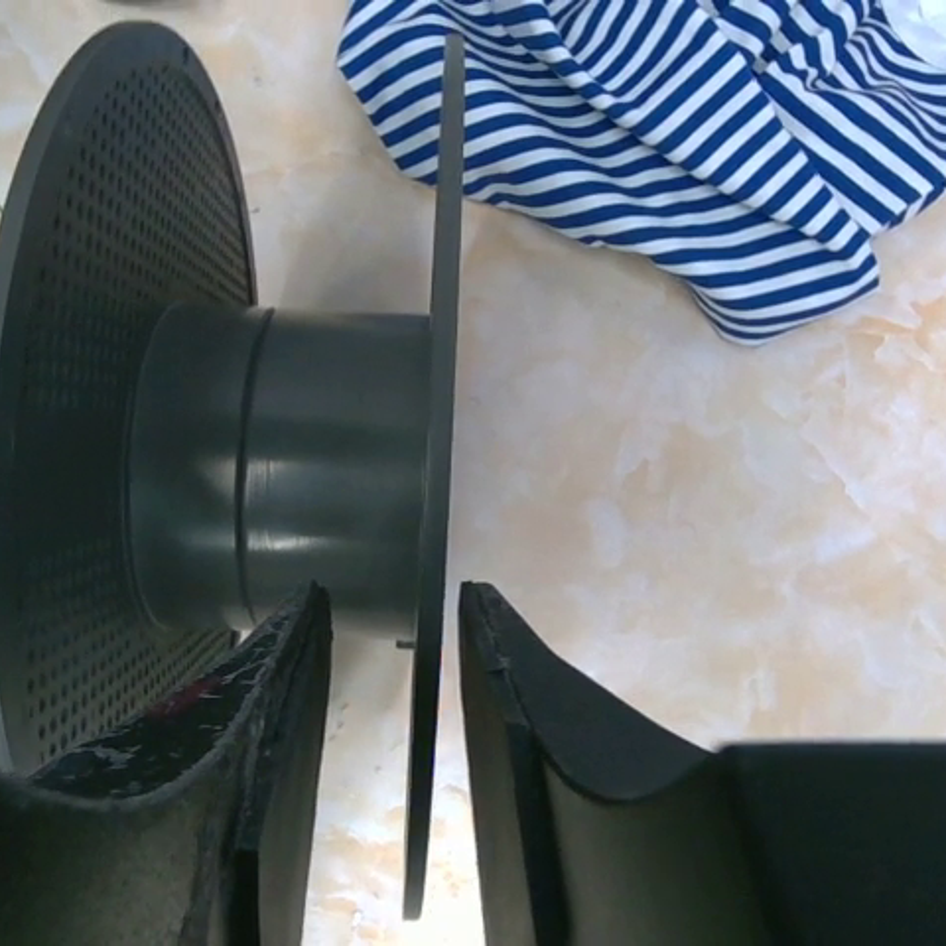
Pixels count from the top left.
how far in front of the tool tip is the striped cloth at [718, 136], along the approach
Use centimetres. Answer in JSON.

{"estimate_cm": 18.5}

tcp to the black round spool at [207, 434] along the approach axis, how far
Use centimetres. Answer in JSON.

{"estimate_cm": 3.9}

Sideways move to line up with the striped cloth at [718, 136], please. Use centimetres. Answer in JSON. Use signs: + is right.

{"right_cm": 10.2}

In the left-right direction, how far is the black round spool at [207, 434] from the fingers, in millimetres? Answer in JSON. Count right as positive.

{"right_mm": -39}

